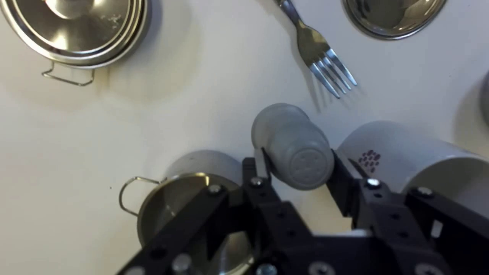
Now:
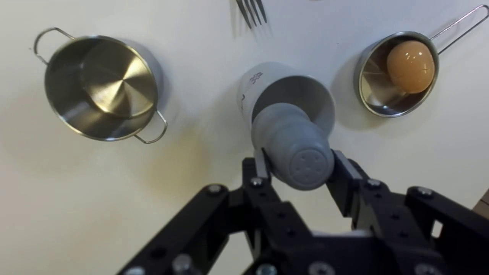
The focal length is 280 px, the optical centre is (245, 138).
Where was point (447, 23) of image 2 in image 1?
out of view
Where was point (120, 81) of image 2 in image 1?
hidden
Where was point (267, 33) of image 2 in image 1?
[356, 93]
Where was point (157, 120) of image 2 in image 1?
hidden
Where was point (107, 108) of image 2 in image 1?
hidden
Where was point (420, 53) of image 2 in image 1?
out of view
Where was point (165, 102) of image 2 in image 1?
hidden
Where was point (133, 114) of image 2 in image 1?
hidden
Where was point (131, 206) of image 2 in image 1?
out of view
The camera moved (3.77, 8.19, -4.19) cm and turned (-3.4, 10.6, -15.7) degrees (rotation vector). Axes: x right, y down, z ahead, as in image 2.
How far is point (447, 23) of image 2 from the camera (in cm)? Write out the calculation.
In image 1: out of view, so can't triangulate
Estimated depth ≈ 32.6 cm
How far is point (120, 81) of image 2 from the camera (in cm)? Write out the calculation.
In image 1: hidden, so can't triangulate
Estimated depth ≈ 30.6 cm
